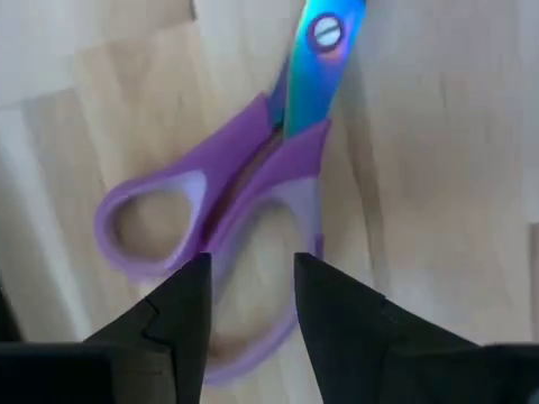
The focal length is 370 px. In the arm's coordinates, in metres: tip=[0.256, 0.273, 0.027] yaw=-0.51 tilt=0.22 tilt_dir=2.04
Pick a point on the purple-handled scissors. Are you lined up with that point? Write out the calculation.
Purple-handled scissors: pixel (229, 213)
Going straight down, the gripper lands at: (263, 235)
Error right in the picture ≈ -0.011 m
Error up in the picture ≈ 0.011 m
Picture right, in the arm's axes = (cos(yaw), sin(yaw)) = (cos(-0.51), sin(-0.51)) = (0.873, -0.488)
Picture up, in the arm's axes = (-sin(yaw), cos(yaw)) = (0.488, 0.873)
Move = error right * picture right + error up * picture up = -0.011 * (0.873, -0.488) + 0.011 * (0.488, 0.873) = (-0.004, 0.015) m
Goal = tip + move = (0.256, 0.273) + (-0.004, 0.015) = (0.252, 0.288) m
Length of the move = sqrt((-0.004)^2 + 0.015^2) = 0.016 m
Lined up (within 0.02 m)? 0.016 < 0.02, so yes
